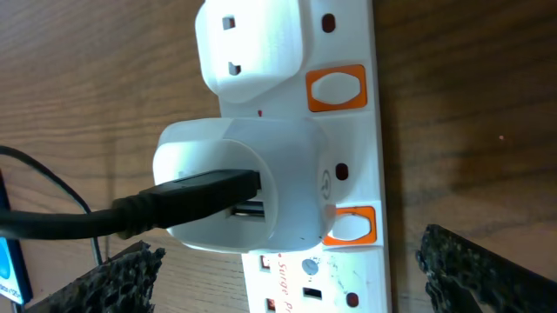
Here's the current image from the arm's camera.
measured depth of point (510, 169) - 105 mm
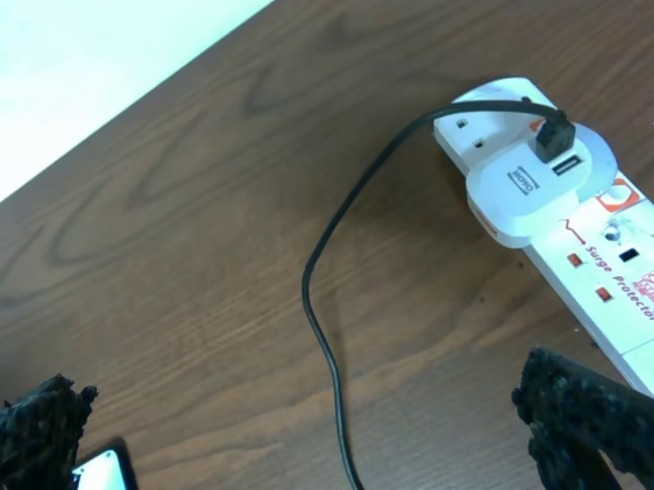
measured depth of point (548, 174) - 242 mm
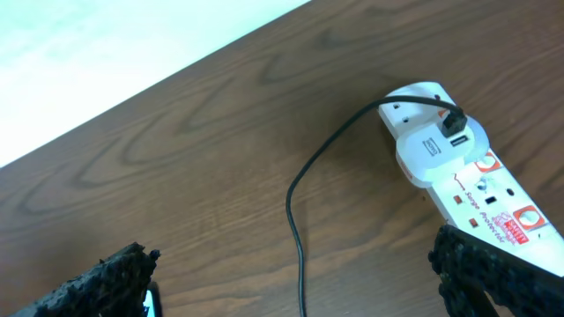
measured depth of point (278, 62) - 400 mm
